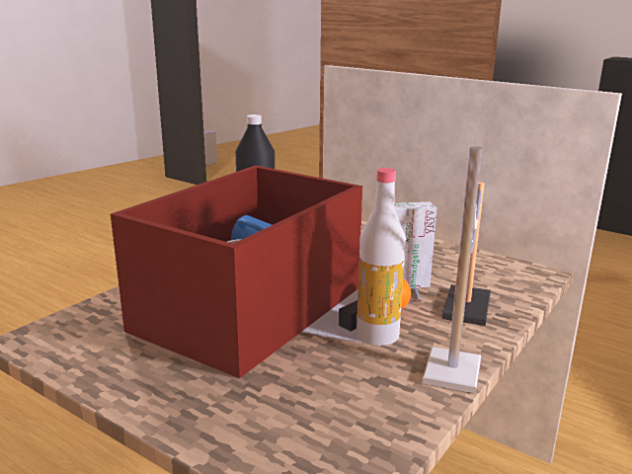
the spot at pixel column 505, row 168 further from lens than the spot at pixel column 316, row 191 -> yes
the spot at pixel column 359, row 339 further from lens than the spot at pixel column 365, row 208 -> no
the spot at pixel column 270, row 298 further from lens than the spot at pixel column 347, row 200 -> no
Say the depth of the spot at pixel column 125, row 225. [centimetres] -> Its depth is about 99.9 centimetres.
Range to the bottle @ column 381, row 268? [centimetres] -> About 100.0 centimetres from the camera.
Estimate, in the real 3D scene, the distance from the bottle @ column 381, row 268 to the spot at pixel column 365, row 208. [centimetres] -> Around 75.8 centimetres, point to point.
